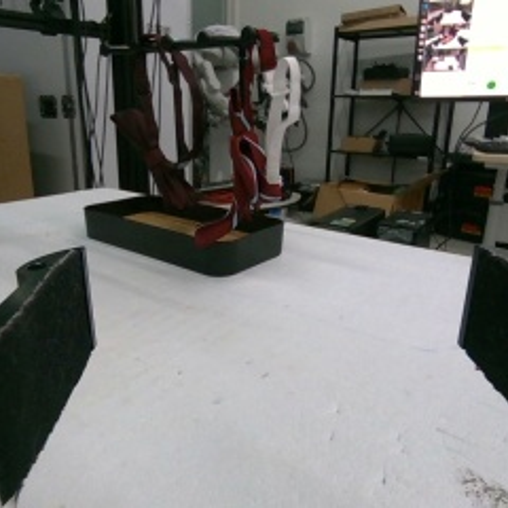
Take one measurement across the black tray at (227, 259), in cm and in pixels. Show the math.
True size ≈ 20.1 cm
Opposite edges: (85, 219), (280, 252)
Apparent size = √((280 − 85)² + (252 − 219)²) = 198 px
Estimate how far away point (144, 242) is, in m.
0.42
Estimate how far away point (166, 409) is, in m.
0.21
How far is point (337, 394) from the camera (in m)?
0.23
